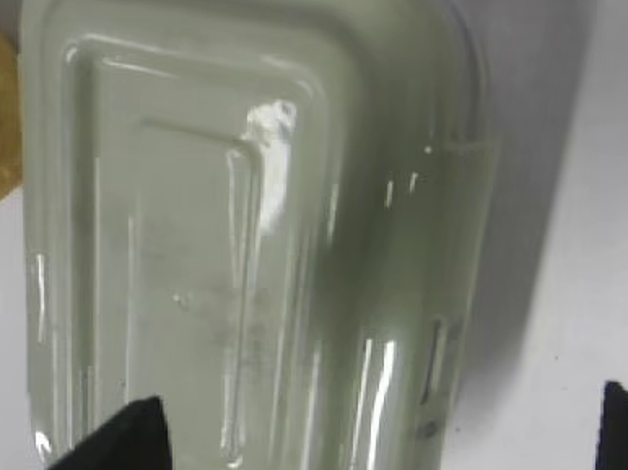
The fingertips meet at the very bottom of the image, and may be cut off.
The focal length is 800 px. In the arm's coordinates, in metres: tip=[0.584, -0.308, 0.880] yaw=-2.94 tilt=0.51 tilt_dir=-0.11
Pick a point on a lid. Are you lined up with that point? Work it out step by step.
Lid: at (256, 168)
Spot straight below the gripper: (548, 298)
Gap right in the picture ~ -0.041 m
Gap up in the picture ~ 0.038 m
Picture right, in the arm's axes = (cos(yaw), sin(yaw)) = (cos(-2.94), sin(-2.94)) = (-0.980, -0.200)
Picture up, in the arm's axes = (-sin(yaw), cos(yaw)) = (0.200, -0.980)
Move = gap right * picture right + gap up * picture up = -0.041 * (-0.980, -0.200) + 0.038 * (0.200, -0.980) = (0.048, -0.029) m
Goal = tip + move = (0.584, -0.308) + (0.048, -0.029) = (0.632, -0.337) m
Length of the move = sqrt(0.048**2 + (-0.029)**2) = 0.056 m
Lined up (within 0.02 m)? 0.056 >= 0.02, so no
